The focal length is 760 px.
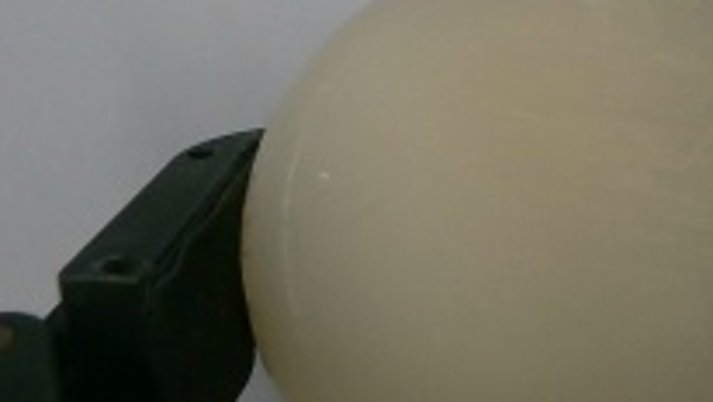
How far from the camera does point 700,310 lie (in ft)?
0.225

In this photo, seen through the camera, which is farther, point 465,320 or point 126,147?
point 126,147

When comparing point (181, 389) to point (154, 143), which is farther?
point (154, 143)

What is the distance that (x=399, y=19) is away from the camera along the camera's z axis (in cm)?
7.6

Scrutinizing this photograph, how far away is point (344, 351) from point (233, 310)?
0.045 ft

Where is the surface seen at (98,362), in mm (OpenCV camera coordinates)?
(-21, 13, 69)

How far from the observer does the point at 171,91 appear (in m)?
0.117

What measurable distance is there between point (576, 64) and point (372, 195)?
24mm

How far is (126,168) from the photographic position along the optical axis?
11.7 centimetres

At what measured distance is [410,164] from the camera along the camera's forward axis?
73 millimetres

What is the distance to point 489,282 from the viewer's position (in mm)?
71

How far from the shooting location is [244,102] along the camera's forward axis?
0.378 ft

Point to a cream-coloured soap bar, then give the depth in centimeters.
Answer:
(548, 240), 7.0 centimeters

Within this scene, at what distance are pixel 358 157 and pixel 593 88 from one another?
24mm

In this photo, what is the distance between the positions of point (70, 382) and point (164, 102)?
2.23 inches

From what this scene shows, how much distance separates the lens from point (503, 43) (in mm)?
72

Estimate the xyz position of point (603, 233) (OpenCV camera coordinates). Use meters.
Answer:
(0.023, 0.003, 0.069)
